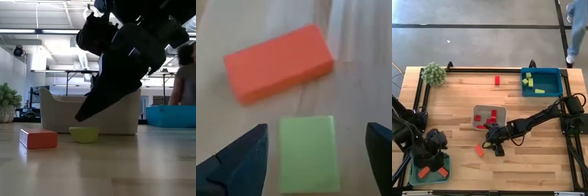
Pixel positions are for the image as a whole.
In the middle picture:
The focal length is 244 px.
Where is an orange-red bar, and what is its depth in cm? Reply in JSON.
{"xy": [279, 64], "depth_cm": 14.2}
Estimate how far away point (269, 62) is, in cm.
14.3
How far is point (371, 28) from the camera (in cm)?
16.0
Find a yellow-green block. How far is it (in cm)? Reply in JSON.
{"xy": [309, 154], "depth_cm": 11.9}
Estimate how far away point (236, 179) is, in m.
0.066
